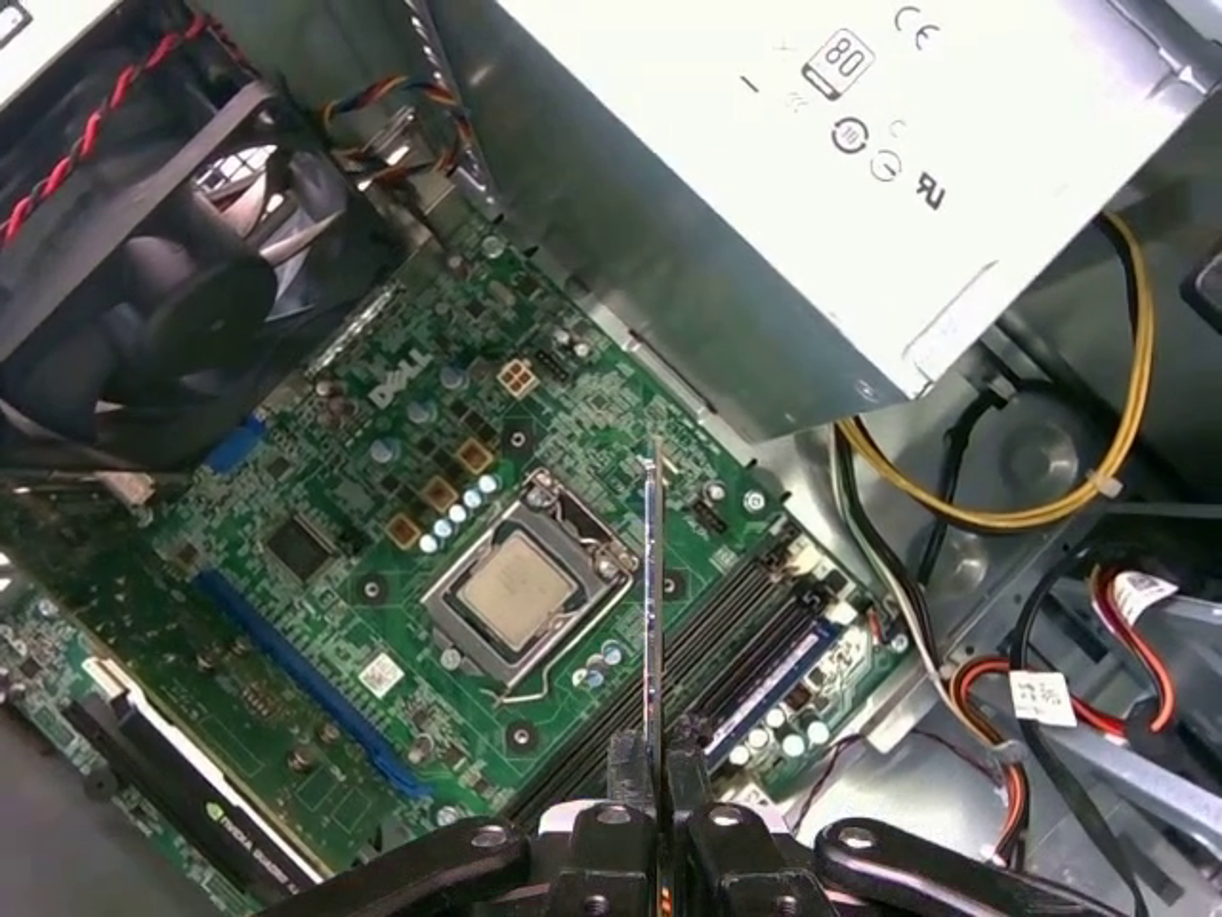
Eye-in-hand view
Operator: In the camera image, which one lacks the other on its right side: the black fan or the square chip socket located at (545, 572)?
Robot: The square chip socket.
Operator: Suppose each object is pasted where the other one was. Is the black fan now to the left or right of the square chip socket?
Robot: Right.
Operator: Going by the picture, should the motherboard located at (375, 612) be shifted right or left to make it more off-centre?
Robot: Left.
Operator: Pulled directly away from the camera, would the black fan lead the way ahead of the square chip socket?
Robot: No.
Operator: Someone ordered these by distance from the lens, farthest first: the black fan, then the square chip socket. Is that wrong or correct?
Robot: Wrong.
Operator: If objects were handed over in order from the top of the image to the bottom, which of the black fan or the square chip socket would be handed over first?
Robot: The black fan.
